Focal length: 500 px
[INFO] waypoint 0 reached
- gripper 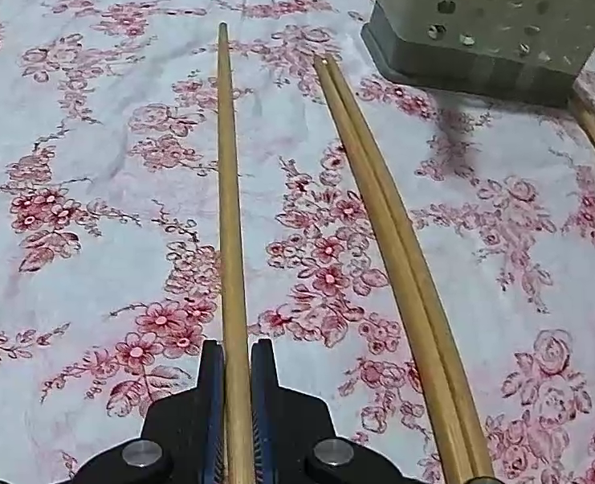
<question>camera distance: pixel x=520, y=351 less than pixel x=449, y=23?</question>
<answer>Yes</answer>
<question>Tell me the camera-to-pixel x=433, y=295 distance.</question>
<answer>Roughly 15.9cm</answer>
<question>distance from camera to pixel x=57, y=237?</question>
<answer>Roughly 14.6cm</answer>
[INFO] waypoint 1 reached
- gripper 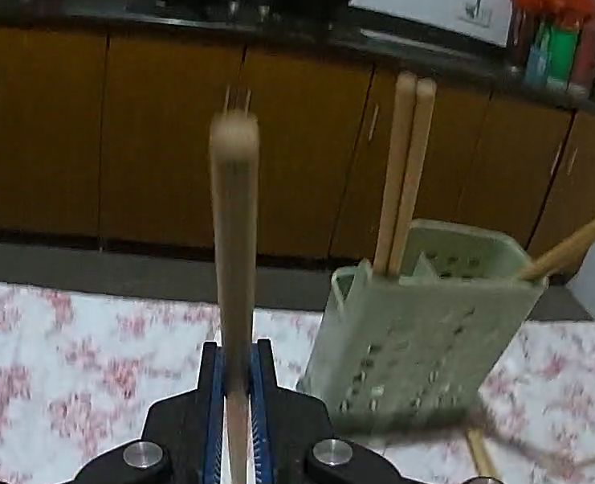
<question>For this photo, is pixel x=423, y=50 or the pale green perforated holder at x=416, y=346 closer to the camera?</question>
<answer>The pale green perforated holder at x=416, y=346</answer>
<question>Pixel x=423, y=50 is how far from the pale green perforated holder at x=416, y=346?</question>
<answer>Roughly 163.5cm</answer>
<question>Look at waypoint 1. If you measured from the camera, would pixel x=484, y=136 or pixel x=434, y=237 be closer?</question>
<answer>Pixel x=434, y=237</answer>
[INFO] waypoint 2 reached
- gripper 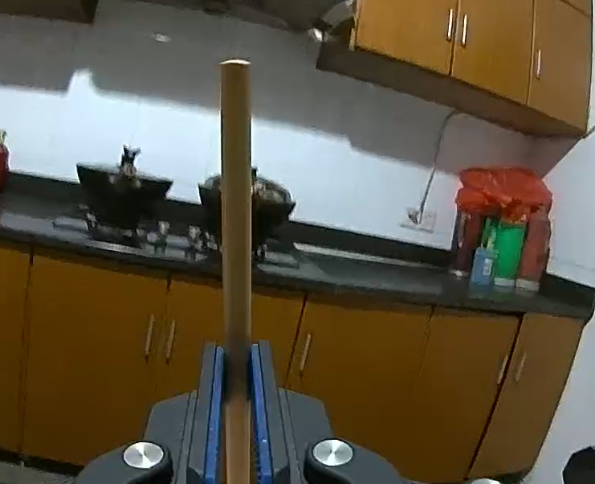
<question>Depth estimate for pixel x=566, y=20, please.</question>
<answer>Roughly 174.9cm</answer>
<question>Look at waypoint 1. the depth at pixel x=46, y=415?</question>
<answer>Roughly 29.0cm</answer>
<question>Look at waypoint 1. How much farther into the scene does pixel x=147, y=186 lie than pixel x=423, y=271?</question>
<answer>Roughly 111.5cm</answer>
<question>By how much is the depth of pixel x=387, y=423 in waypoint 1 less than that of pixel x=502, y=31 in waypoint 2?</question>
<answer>132.3cm</answer>
